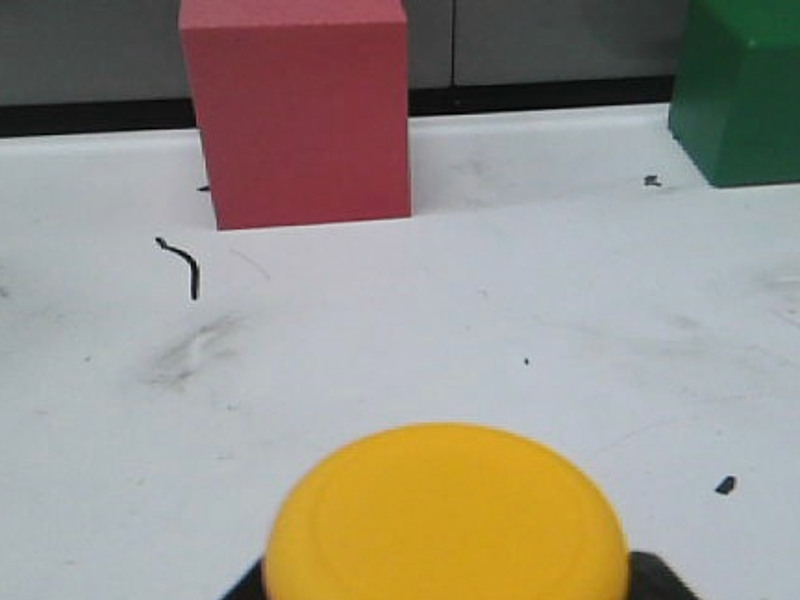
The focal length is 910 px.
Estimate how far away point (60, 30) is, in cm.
30.2
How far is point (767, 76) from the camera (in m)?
0.281
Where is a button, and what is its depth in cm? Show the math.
Position in the image: (447, 556)
Endpoints: (263, 562), (626, 562)
Apparent span = 626 - 263 = 363 px
Physical span ≈ 3.7 cm
Distance = focal length * physical span / apparent span = 910 * 3.7 / 363 = 9.3 cm
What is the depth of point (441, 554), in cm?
8.9
